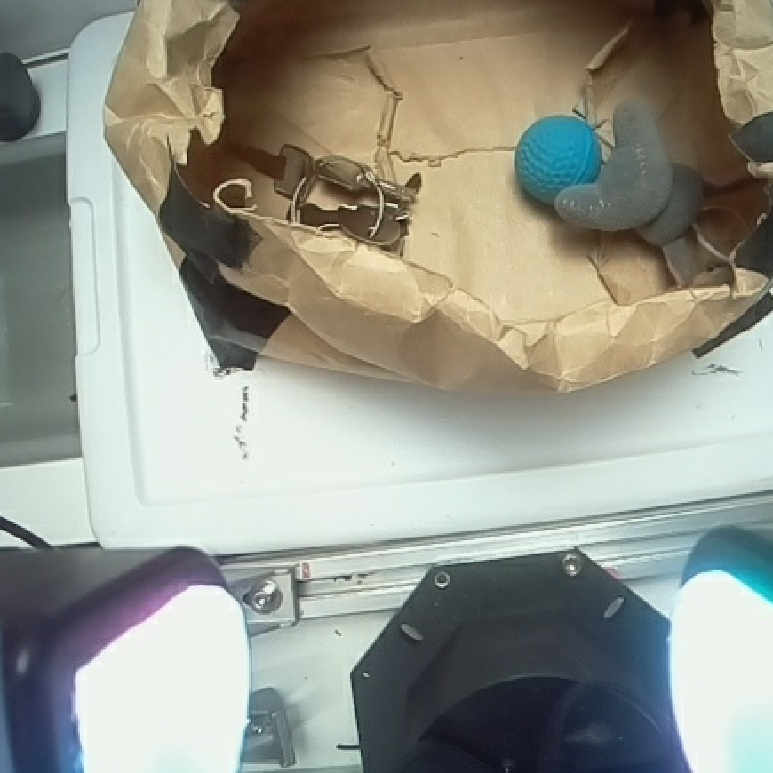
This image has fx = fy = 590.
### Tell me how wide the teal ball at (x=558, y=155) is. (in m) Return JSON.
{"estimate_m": 0.042}

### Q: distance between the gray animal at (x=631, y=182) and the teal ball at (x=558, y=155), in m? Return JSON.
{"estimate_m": 0.036}

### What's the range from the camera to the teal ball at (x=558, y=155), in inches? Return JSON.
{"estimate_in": 10.6}

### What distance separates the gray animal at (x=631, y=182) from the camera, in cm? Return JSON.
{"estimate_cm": 25.7}

